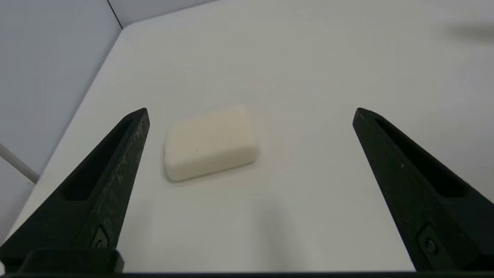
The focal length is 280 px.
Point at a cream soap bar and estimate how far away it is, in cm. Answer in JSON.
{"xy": [210, 143], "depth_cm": 24.8}
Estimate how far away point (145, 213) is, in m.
0.244
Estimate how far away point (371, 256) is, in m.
0.177
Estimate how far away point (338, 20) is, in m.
0.404
